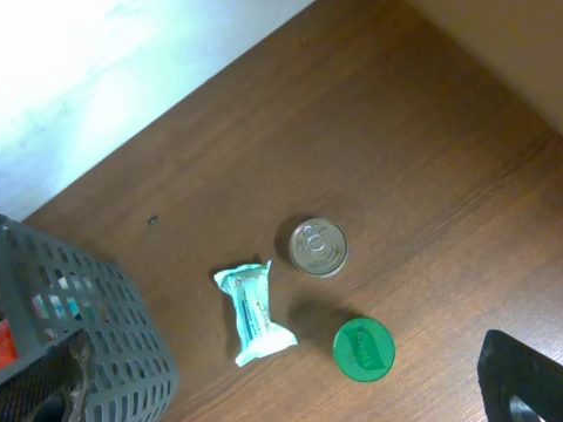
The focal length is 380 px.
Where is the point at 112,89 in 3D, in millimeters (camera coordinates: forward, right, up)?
(537, -238, 171)

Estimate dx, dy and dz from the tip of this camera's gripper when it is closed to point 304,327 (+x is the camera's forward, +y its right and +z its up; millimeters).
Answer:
(404, 29, -119)

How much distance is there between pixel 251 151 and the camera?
58.3 centimetres

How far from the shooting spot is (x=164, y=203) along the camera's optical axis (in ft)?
1.926

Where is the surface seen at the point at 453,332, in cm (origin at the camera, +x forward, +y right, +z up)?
(46.4, 21.2, -15.0)

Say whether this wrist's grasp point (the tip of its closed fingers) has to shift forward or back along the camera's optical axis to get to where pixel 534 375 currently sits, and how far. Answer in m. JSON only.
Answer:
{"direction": "back", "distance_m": 0.022}

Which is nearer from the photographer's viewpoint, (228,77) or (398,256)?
(398,256)

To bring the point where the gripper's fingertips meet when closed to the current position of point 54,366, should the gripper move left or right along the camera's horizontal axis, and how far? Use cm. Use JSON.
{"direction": "left", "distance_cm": 4.9}

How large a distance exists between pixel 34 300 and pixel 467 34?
624 mm

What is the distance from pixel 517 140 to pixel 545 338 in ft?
0.845

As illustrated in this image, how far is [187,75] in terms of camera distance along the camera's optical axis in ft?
1.968

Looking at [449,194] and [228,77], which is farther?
[228,77]

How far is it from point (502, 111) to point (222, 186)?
41.6 cm

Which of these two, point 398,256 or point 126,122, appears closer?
point 398,256

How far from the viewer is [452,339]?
462 millimetres

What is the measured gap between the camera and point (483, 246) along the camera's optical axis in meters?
0.483

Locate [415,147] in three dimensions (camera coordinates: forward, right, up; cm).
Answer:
(53.5, 19.1, 9.1)

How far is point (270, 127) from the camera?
587 mm

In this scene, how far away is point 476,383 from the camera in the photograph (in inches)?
17.49

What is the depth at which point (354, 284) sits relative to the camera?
502 millimetres

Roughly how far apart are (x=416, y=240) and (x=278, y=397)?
0.271m

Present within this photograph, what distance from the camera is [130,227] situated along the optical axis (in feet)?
1.928

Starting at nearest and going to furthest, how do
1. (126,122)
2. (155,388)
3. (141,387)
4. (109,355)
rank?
(109,355), (141,387), (155,388), (126,122)

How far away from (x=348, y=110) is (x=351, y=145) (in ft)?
0.190

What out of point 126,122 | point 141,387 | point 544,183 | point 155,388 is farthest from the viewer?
point 126,122

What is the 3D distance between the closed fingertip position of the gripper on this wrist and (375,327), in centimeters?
33.6

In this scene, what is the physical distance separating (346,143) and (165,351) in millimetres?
382
